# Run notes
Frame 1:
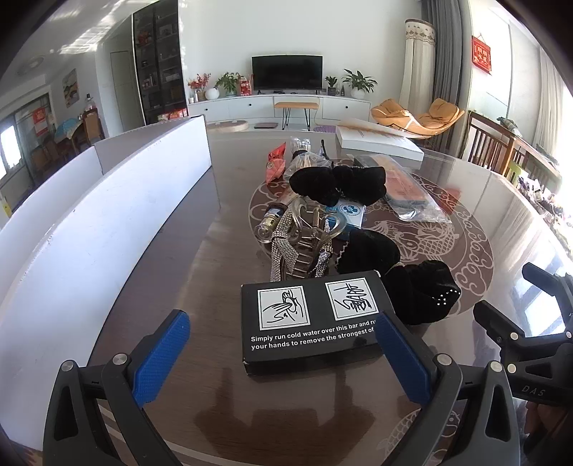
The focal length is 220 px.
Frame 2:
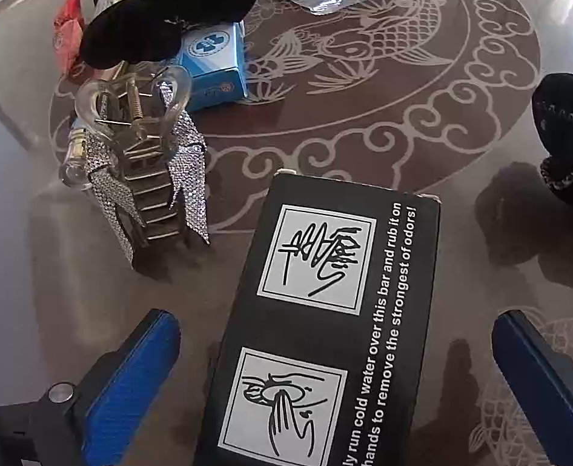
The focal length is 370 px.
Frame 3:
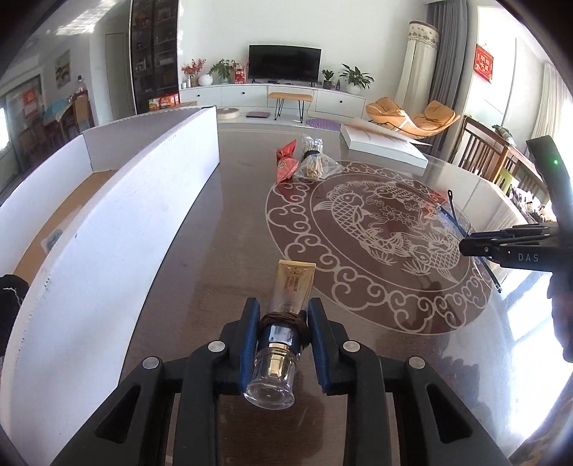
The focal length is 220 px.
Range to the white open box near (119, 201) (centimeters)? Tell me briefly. About 12.0 cm.
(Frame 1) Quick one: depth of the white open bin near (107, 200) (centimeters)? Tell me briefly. 15.2 cm, roughly.
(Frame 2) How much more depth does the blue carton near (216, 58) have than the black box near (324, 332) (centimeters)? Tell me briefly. 7.0 cm.
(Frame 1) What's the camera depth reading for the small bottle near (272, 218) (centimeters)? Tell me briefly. Around 22.2 cm.
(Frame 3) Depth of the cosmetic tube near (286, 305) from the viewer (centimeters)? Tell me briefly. Its depth is about 12.5 cm.
